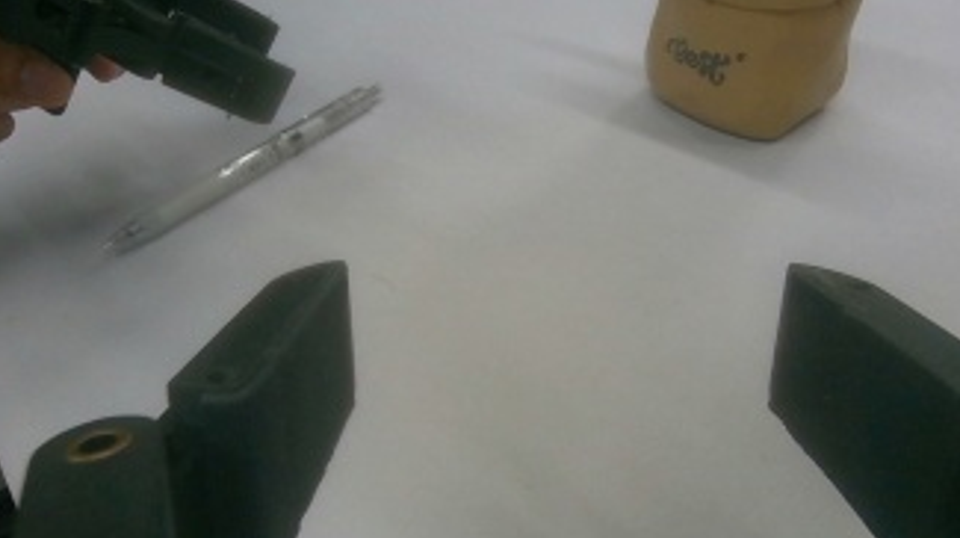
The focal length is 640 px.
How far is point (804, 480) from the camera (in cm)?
16.8
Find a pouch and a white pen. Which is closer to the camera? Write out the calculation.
Pouch: pixel (745, 57), depth ~ 25.0 cm
White pen: pixel (314, 125), depth ~ 31.0 cm
Comparison: 25.0 < 31.0
Closer: pouch
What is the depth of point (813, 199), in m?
0.246
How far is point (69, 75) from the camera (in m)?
0.239
